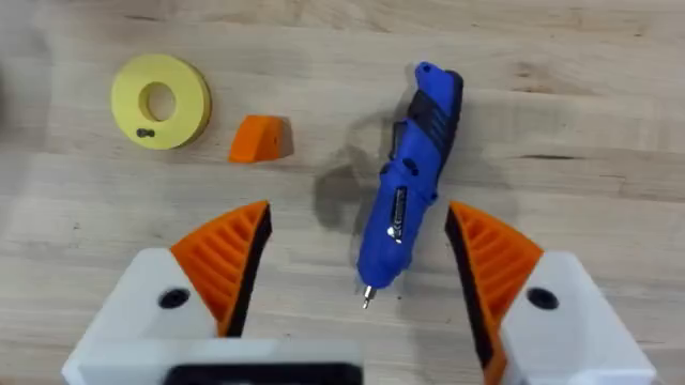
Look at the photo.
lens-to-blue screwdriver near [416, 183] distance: 13.4 inches.
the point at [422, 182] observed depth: 13.4 inches.
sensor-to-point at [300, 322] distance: 15.9 inches.
